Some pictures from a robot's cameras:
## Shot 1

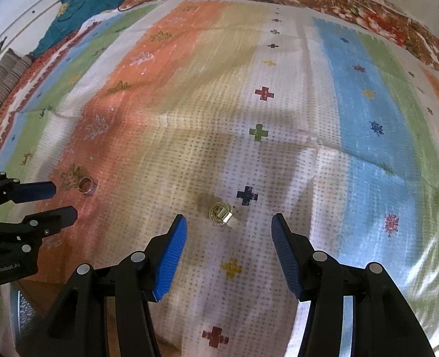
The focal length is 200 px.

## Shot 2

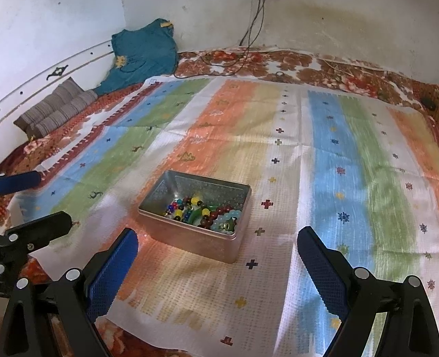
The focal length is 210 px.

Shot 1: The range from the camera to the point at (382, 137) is 16 cm.
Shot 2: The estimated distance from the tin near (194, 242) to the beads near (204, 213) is 6 cm.
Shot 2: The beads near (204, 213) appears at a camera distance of 32 cm.
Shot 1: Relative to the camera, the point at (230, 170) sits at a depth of 16 cm.
